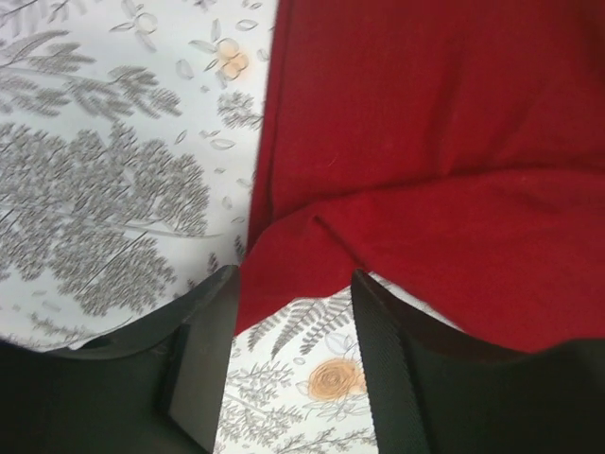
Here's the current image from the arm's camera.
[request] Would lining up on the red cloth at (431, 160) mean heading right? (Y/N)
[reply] Y
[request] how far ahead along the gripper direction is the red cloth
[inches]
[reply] Roughly 3.7 inches ahead of the tips.
